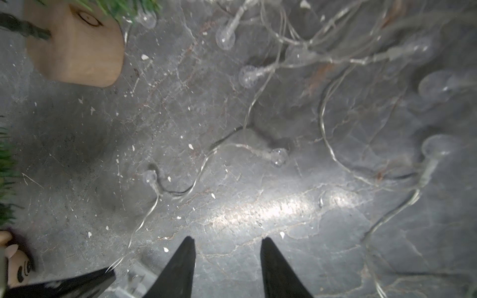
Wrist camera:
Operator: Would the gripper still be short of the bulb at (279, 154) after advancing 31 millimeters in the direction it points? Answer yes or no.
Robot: yes
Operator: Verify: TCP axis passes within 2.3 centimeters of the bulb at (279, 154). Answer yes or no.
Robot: no
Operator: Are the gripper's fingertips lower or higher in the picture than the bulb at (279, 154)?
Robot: lower
